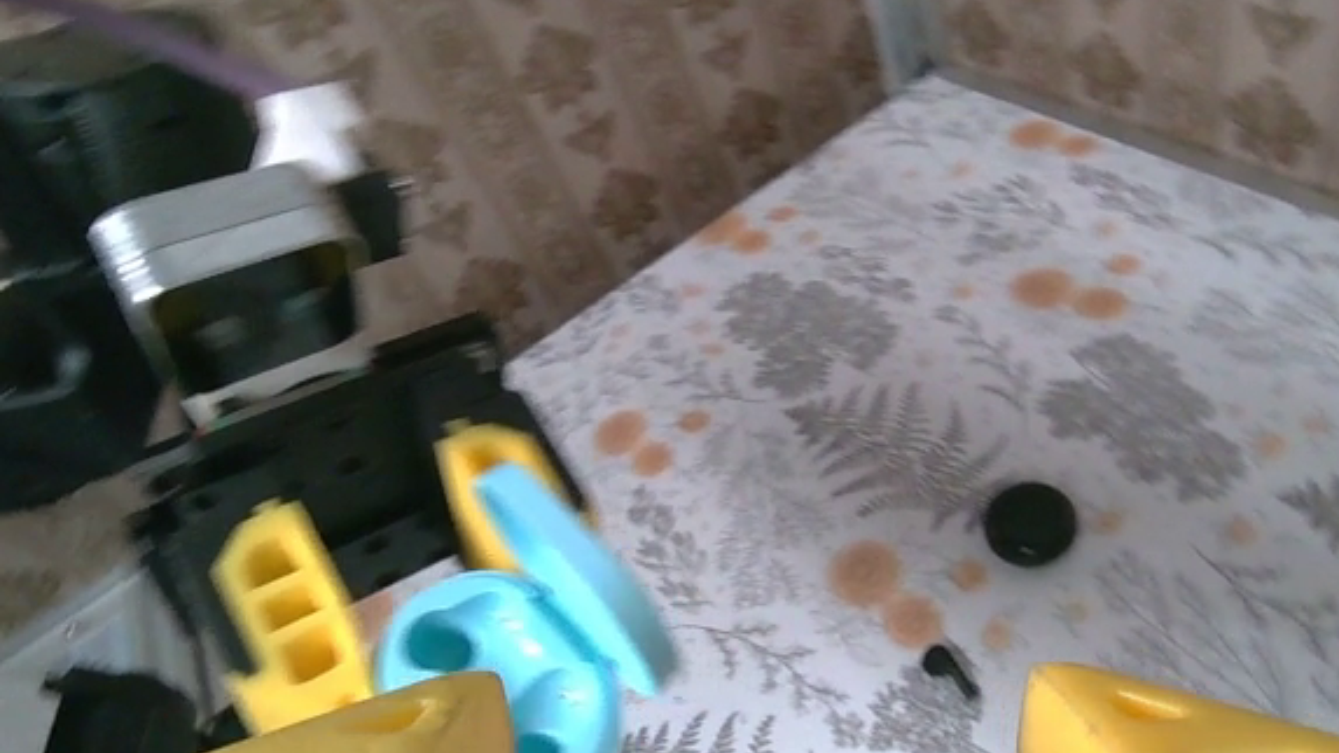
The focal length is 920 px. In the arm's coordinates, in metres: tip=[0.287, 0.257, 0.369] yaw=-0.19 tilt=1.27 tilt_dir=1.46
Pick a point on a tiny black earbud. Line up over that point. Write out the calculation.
Tiny black earbud: pixel (947, 667)
Going straight down, the gripper lands: below the picture
Gap right in the picture ≈ 0.001 m
Gap up in the picture ≈ 0.181 m
Picture right, in the arm's axes = (cos(yaw), sin(yaw)) = (cos(-0.19), sin(-0.19)) = (0.982, -0.189)
Picture up, in the arm's axes = (-sin(yaw), cos(yaw)) = (0.189, 0.982)
Move = gap right × picture right + gap up × picture up = 0.001 × (0.982, -0.189) + 0.181 × (0.189, 0.982) = (0.035, 0.178) m
New position = tip + move = (0.287, 0.257) + (0.035, 0.178) = (0.322, 0.435) m
Distance to move = √(0.035² + 0.178²) = 0.181 m
Already lined up (within 0.02 m)? 0.181 ≥ 0.02, so no
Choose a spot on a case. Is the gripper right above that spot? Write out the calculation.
Case: pixel (547, 700)
Going straight down, the gripper lands: below the picture
Gap right in the picture ≈ -0.067 m
Gap up in the picture ≈ 0.047 m
Picture right, in the arm's axes = (cos(yaw), sin(yaw)) = (cos(-0.19), sin(-0.19)) = (0.982, -0.189)
Picture up, in the arm's axes = (-sin(yaw), cos(yaw)) = (0.189, 0.982)
Move = gap right × picture right + gap up × picture up = -0.067 × (0.982, -0.189) + 0.047 × (0.189, 0.982) = (-0.057, 0.059) m
New position = tip + move = (0.287, 0.257) + (-0.057, 0.059) = (0.230, 0.316) m
Distance to move = √((-0.057)² + 0.059²) = 0.082 m
Lined up (within 0.02 m)? 0.082 ≥ 0.02, so no
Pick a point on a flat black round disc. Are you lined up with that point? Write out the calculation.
Flat black round disc: pixel (1029, 522)
Going straight down, the gripper lands: below the picture
Gap right in the picture ≈ 0.057 m
Gap up in the picture ≈ 0.246 m
Picture right, in the arm's axes = (cos(yaw), sin(yaw)) = (cos(-0.19), sin(-0.19)) = (0.982, -0.189)
Picture up, in the arm's axes = (-sin(yaw), cos(yaw)) = (0.189, 0.982)
Move = gap right × picture right + gap up × picture up = 0.057 × (0.982, -0.189) + 0.246 × (0.189, 0.982) = (0.102, 0.231) m
New position = tip + move = (0.287, 0.257) + (0.102, 0.231) = (0.389, 0.488) m
Distance to move = √(0.102² + 0.231²) = 0.253 m
Lined up (within 0.02 m)? 0.253 ≥ 0.02, so no
